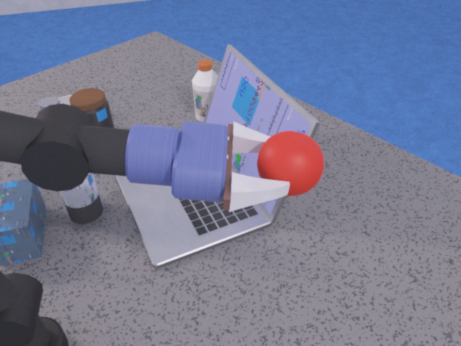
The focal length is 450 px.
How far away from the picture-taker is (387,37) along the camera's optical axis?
308.9 centimetres

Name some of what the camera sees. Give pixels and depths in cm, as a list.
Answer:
- bottle (203,88): 96.3 cm

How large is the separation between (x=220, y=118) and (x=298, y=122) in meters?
0.25

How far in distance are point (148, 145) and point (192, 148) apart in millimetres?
42

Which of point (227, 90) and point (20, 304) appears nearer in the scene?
point (20, 304)

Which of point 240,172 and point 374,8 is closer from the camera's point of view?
point 240,172

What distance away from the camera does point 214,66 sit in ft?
4.04

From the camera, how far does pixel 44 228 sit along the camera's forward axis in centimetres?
77.7

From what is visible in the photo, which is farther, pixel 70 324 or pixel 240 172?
pixel 240 172

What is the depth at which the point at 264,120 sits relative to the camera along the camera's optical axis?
776mm

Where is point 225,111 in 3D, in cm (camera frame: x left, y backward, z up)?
(0.9, -89.0, 12.3)

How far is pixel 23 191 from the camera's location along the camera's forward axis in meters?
0.75

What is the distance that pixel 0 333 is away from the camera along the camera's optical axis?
1.650ft

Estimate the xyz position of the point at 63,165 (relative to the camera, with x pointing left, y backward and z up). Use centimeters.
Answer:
(15.6, -41.8, 0.7)

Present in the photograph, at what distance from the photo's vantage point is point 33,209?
0.73 meters

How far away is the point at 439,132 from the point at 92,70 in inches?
67.54

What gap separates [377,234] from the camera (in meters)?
0.74

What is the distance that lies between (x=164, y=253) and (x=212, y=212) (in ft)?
0.38
